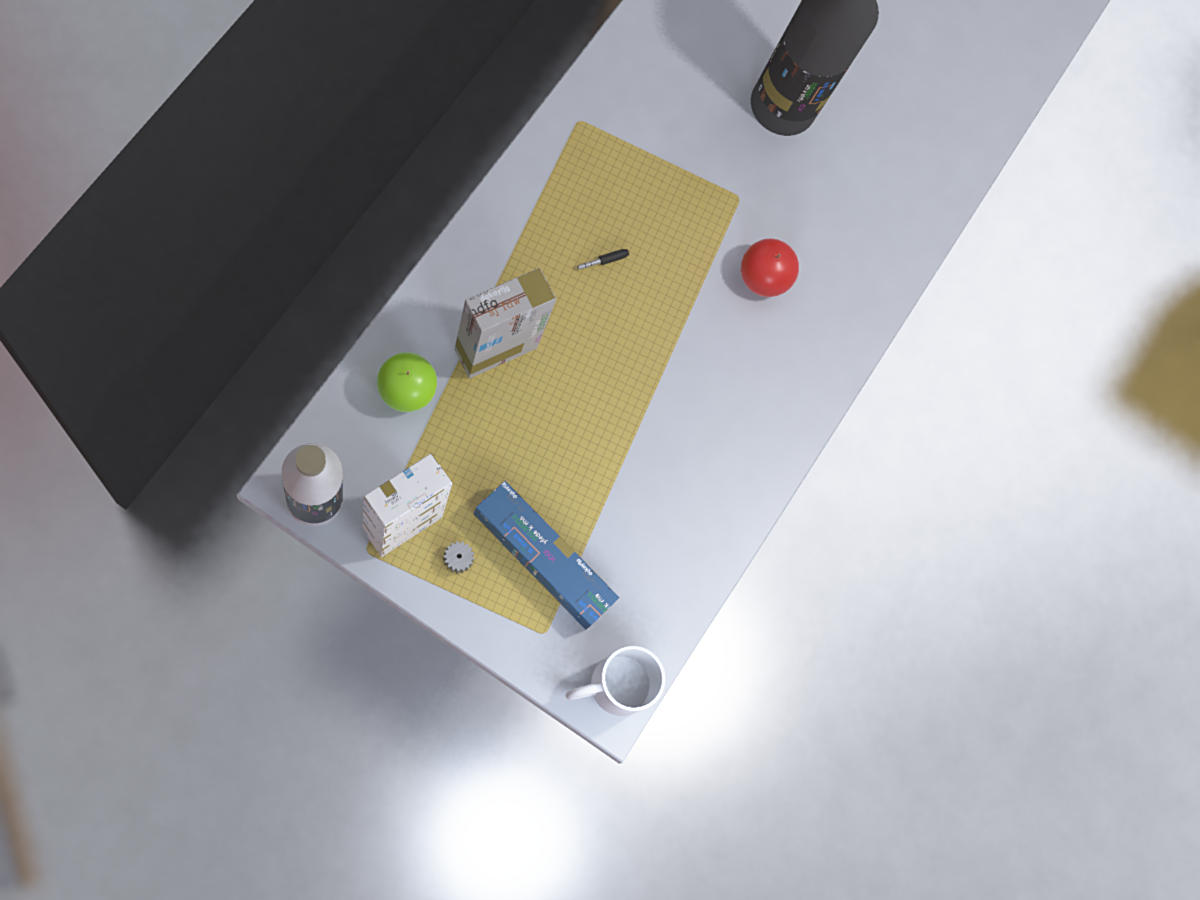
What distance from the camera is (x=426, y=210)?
269.8cm

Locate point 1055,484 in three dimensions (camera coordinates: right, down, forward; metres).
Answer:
(0.850, 0.064, 2.767)

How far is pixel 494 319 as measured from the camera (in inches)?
62.06

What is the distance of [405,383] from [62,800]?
3.715ft

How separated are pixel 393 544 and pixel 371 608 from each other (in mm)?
895

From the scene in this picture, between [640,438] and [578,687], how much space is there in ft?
1.04

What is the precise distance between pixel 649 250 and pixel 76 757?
1.29m

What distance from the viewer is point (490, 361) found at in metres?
1.71

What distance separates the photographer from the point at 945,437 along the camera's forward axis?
108.42 inches

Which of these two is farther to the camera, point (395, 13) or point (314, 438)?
point (395, 13)

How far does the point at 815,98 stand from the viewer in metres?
1.79

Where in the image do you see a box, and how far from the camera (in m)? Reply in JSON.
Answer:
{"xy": [405, 504], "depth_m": 1.508}

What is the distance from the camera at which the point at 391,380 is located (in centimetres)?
166.1

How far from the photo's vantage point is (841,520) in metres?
2.68

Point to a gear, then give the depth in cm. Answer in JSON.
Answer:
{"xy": [461, 553], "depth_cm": 166.3}

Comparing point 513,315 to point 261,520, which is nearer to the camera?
point 513,315

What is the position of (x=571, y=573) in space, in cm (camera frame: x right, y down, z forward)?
(-3.2, 13.8, 165.8)

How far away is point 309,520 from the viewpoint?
1.64 meters

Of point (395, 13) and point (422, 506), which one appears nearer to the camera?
point (422, 506)
